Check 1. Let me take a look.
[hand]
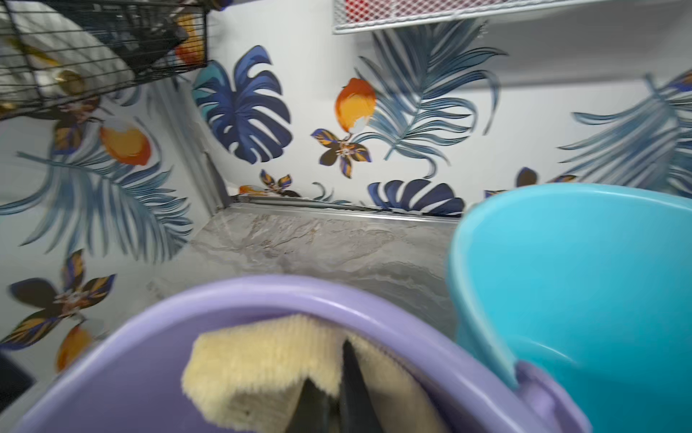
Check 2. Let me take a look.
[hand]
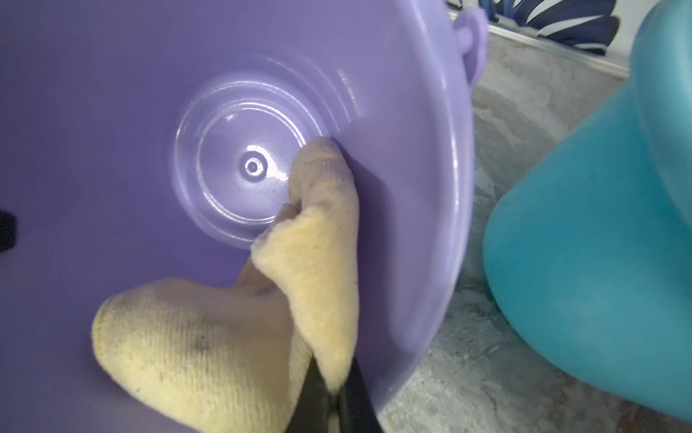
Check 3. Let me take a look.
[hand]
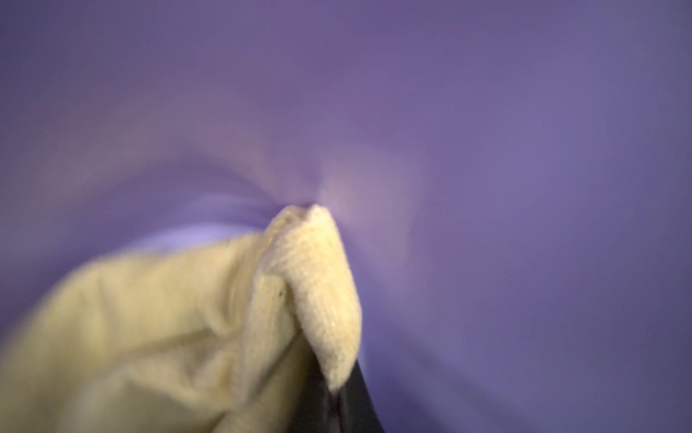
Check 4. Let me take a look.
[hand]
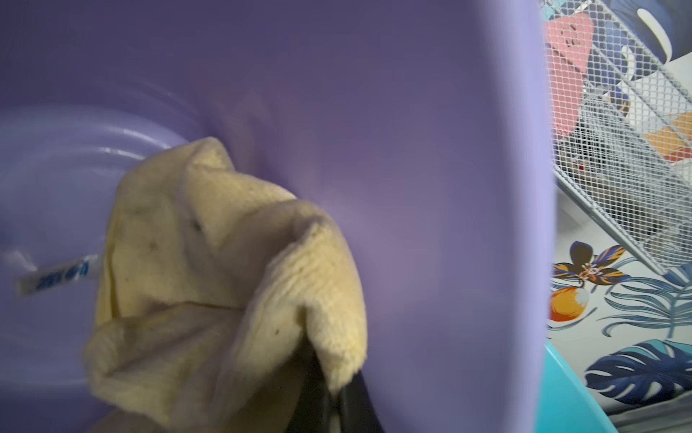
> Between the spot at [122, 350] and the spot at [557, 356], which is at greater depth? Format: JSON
{"value": "spot at [557, 356]"}
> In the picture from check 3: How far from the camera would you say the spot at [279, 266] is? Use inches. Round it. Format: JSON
{"value_in": 3}
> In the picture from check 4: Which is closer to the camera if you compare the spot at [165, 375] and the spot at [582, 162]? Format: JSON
{"value": "spot at [165, 375]"}
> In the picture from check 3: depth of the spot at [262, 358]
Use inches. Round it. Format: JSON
{"value_in": 3}
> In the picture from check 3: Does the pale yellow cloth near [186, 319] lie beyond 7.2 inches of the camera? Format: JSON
{"value": false}
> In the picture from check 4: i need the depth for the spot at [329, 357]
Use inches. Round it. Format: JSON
{"value_in": 3}
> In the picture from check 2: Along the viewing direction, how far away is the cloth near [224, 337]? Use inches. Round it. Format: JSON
{"value_in": 3}
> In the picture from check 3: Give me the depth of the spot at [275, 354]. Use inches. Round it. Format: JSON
{"value_in": 3}
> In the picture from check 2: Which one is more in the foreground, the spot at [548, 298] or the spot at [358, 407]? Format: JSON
{"value": "spot at [358, 407]"}
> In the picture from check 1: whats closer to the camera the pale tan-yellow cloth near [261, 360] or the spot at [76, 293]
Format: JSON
{"value": "pale tan-yellow cloth near [261, 360]"}
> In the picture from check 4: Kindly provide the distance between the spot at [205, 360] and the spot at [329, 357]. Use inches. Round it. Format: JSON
{"value_in": 2}
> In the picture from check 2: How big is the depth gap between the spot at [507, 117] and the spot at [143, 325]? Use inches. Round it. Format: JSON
{"value_in": 8}
